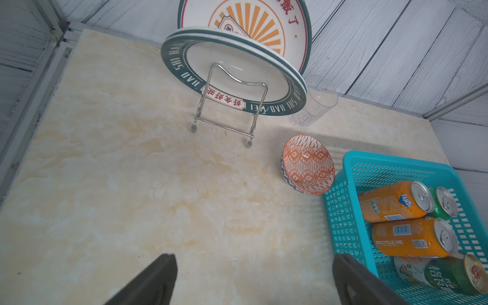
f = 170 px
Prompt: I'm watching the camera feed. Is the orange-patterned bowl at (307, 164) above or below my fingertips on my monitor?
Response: In the photo, the orange-patterned bowl at (307, 164) is above the fingertips.

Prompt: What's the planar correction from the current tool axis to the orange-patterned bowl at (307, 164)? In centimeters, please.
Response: Go 12.7 cm to the right and 8.7 cm down.

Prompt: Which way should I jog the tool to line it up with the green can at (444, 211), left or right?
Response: Right!

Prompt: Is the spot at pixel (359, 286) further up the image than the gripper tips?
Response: No.

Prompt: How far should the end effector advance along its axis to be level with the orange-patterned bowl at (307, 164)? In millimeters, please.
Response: 269 mm or so.

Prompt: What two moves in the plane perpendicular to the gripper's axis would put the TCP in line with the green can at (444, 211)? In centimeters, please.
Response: To center the green can at (444, 211) on the tool axis, the gripper moves 35.6 cm to the right and 12.8 cm down.

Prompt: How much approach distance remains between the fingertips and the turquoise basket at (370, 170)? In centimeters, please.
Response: 24.4 cm forward.

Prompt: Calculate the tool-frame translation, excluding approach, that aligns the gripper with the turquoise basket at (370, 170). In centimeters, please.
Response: The alignment correction needed for the turquoise basket at (370, 170) in the gripper frame is 24.8 cm to the right and 8.7 cm down.

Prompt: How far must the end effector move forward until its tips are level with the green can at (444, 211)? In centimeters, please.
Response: 17.7 cm in the pointing direction.

